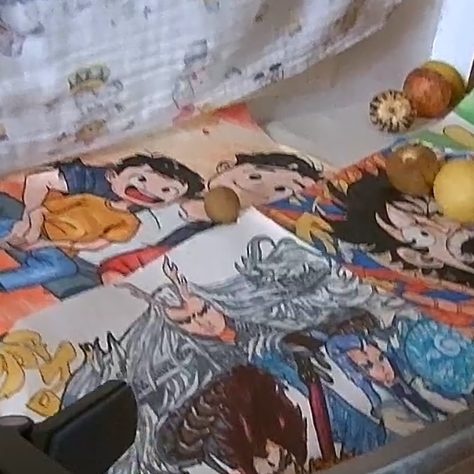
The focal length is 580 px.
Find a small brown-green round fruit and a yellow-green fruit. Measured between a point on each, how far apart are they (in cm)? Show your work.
Small brown-green round fruit: pixel (414, 166), depth ≈ 50.2 cm
Yellow-green fruit: pixel (466, 187), depth ≈ 46.9 cm
Gap in the image plane ≈ 4.4 cm
Depth gap = 50.2 − 46.9 = 3.3 cm
Total distance = √(gap in the image plane² + depth gap²) = √(4.4² + 3.3²) = 5.5 cm
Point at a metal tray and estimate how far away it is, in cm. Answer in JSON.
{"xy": [457, 463], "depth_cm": 27.2}
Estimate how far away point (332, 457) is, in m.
0.269
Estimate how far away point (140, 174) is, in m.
0.462
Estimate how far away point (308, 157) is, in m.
0.549
